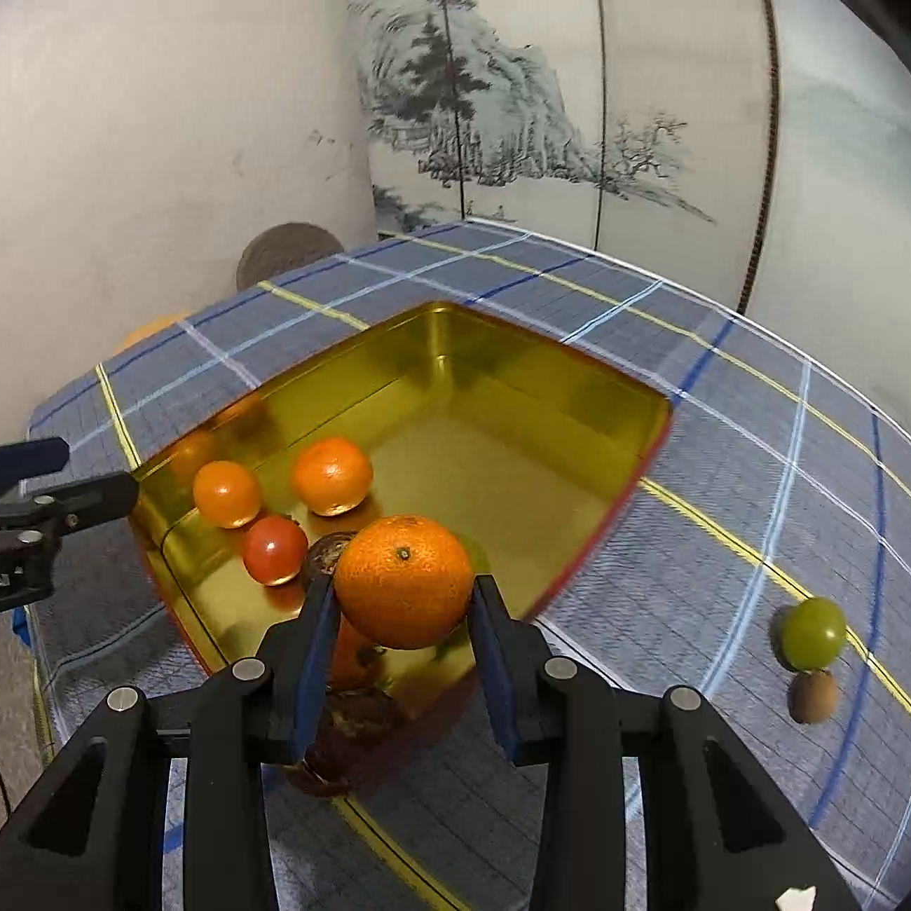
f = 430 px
Prompt: The mandarin located at (402, 577) — how wide is it in reality (cm)? Tell me briefly.
Response: The breadth of the mandarin located at (402, 577) is about 4 centimeters.

